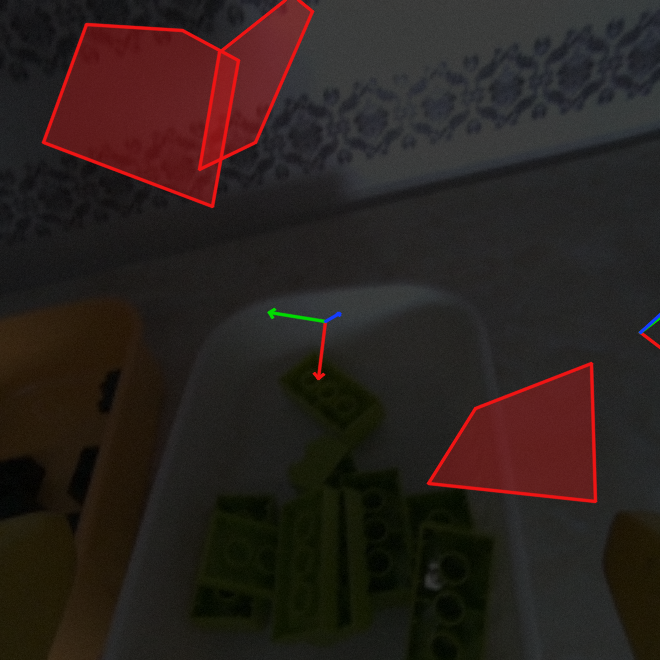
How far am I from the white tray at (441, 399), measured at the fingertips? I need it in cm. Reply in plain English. Right now, the white tray at (441, 399) is 24.8 centimeters from the gripper tips.
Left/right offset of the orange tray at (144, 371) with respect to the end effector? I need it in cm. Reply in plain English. Seen from the wrist camera, the orange tray at (144, 371) is offset from the fingertips by 12.3 centimeters left.
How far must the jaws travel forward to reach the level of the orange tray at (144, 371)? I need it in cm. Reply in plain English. Along the tool axis, the orange tray at (144, 371) sits beyond the tool tip by 23.5 centimeters.
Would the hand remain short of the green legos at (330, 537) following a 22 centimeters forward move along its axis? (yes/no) No
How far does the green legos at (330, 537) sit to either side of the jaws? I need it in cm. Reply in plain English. The off-center distance of the green legos at (330, 537) from the gripper centerline is 0.3 centimeters left.
